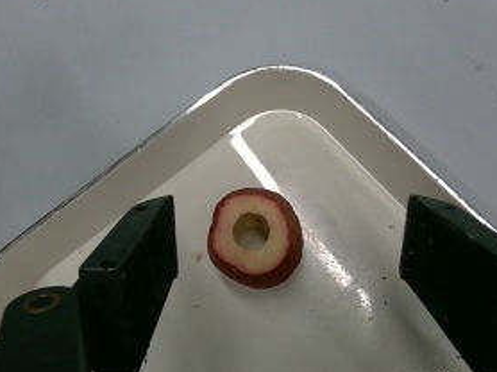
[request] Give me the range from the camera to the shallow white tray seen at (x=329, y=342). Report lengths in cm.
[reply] 12.1
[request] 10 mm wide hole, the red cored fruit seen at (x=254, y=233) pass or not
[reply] No
